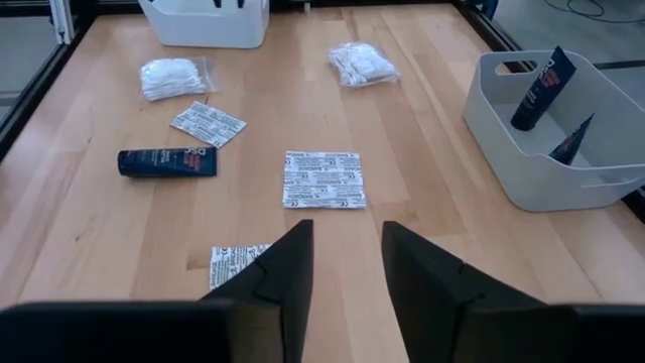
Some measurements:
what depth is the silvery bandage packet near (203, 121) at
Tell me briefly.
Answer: It's about 434 mm away.
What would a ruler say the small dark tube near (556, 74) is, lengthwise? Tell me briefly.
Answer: Best guess, 98 mm.
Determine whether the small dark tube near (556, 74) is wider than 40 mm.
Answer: no
